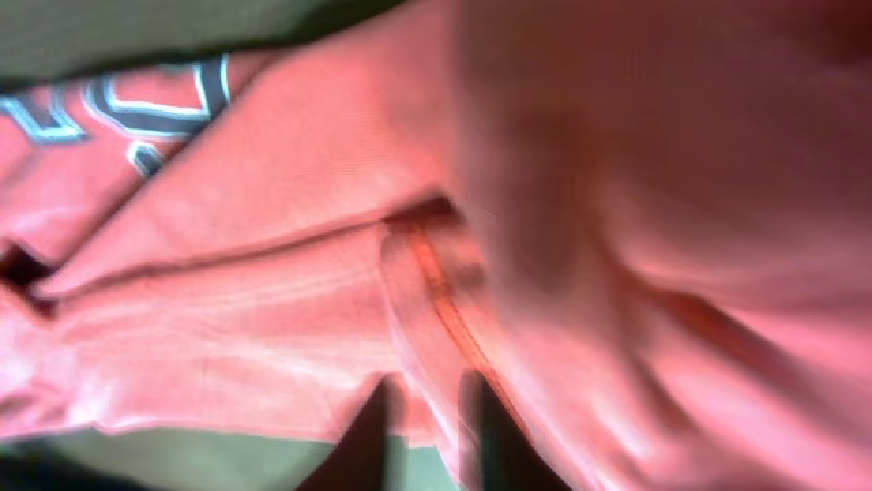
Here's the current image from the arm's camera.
L/R offset from the gripper to the red fabric at 643,157 ... right by 5 cm
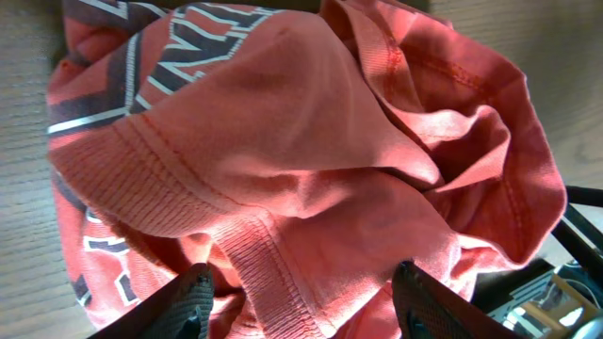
L/R offset from the gripper to the ribbed hem at 116,173 ... left by 4 cm
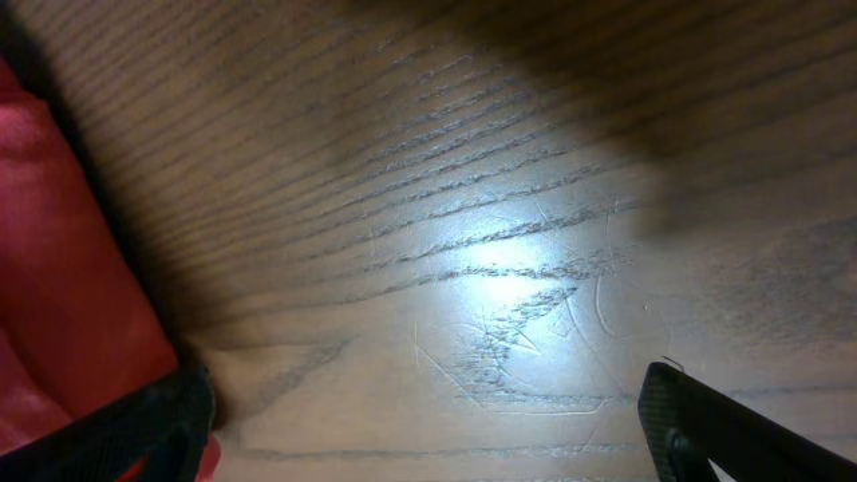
L/R offset from the gripper to the red fabric at 90,348 ... left by 12 cm
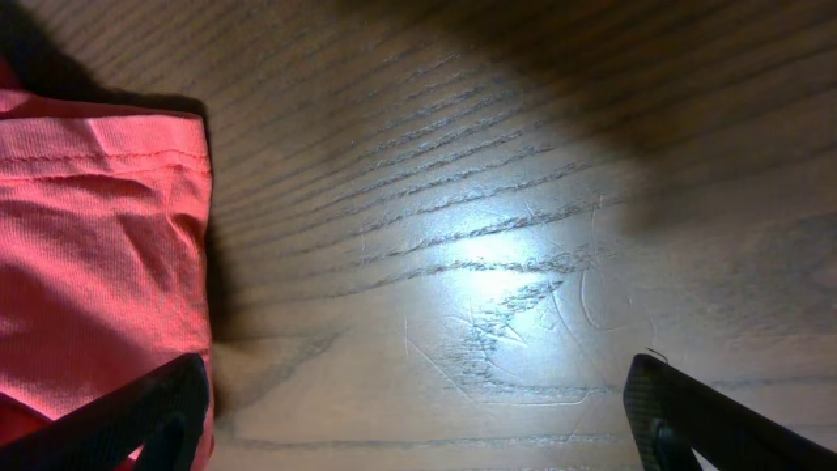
L/R offset from the gripper to the red fabric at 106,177 ... left by 10 cm
